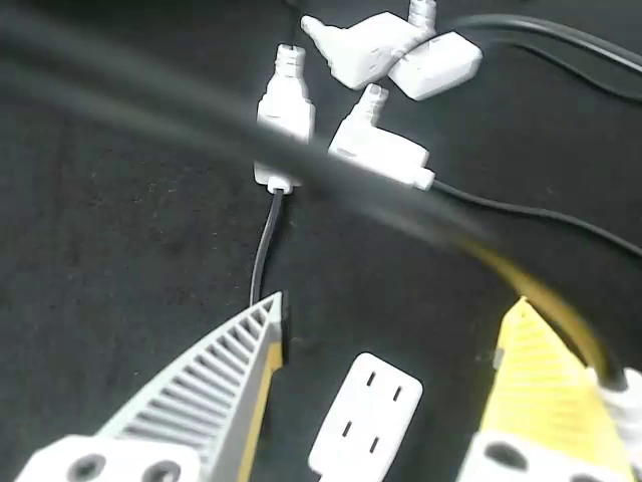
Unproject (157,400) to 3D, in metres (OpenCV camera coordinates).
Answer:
(-0.029, 0.032, 0.089)

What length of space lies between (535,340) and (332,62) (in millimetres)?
233

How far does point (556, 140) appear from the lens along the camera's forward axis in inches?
11.13

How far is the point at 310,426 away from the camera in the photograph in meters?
0.196

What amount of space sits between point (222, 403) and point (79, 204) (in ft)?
0.624

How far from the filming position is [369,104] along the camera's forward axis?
0.260 metres

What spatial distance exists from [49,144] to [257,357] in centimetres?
22.2

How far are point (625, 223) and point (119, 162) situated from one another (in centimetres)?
28.5

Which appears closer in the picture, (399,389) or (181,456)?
(181,456)

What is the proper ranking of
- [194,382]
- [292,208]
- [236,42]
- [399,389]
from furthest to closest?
[236,42], [292,208], [399,389], [194,382]

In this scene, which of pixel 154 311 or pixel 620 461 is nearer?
pixel 620 461

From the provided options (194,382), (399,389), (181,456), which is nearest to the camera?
(181,456)

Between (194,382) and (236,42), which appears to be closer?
(194,382)

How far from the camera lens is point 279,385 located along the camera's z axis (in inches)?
8.01

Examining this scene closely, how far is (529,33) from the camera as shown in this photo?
13.04 inches

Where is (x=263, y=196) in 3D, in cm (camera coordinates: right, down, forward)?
(-2.6, -2.1, 25.1)

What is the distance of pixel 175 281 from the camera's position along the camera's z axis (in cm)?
22.4

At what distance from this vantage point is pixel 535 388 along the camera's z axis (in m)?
0.097

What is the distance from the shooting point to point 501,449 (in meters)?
0.074

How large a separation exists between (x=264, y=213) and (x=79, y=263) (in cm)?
9.5

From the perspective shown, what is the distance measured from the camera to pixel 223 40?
0.310 meters

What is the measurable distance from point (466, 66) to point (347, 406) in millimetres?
218

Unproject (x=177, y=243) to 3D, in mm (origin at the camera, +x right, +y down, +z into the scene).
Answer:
(-68, 4, 234)
